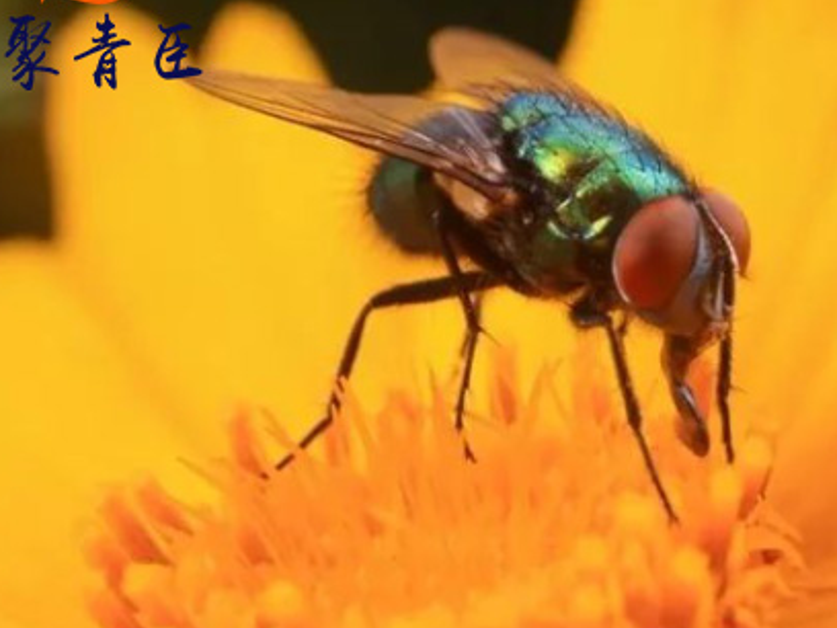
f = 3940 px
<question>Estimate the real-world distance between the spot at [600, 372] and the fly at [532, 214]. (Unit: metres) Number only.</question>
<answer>0.005</answer>
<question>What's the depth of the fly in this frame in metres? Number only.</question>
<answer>0.076</answer>
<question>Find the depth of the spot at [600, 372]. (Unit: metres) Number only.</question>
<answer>0.080</answer>
